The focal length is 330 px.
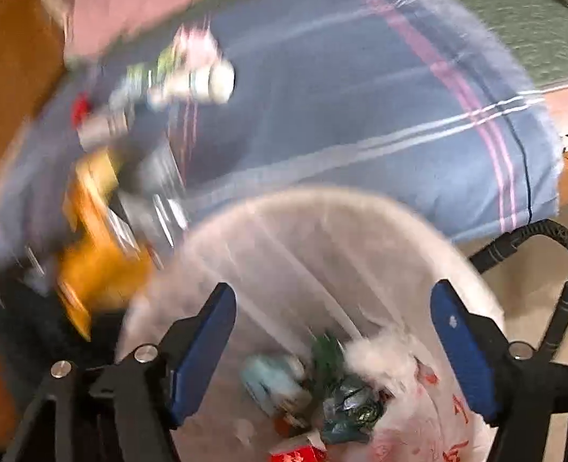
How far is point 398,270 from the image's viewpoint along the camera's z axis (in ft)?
0.79

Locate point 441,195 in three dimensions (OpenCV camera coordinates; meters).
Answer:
(0.144, -0.031, 0.277)

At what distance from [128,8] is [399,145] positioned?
1.01 metres

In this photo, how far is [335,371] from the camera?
33.5 centimetres

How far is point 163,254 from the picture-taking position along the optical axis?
1.079ft

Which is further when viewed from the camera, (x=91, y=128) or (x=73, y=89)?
(x=73, y=89)

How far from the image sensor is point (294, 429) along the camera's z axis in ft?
1.09

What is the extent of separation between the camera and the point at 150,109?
49.7 cm

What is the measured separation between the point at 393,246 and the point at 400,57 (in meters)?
0.28

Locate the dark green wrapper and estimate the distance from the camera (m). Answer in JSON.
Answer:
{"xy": [348, 406], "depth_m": 0.288}

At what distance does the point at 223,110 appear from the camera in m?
0.42

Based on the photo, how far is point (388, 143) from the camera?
0.987 ft

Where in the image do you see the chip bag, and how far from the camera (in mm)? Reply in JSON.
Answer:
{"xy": [94, 250], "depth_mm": 146}

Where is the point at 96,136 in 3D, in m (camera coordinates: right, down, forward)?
(-0.354, -0.161, 0.519)

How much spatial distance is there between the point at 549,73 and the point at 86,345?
628mm

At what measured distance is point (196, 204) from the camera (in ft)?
1.12

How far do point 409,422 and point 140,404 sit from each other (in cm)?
27.2

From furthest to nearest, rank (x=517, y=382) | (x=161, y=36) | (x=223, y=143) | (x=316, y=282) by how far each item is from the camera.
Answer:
(x=161, y=36)
(x=223, y=143)
(x=316, y=282)
(x=517, y=382)

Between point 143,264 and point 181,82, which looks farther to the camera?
point 181,82
